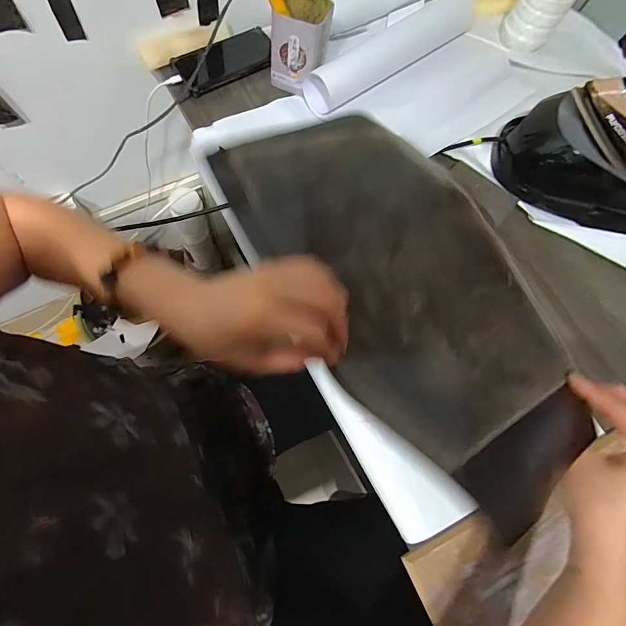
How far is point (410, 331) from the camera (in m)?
0.31
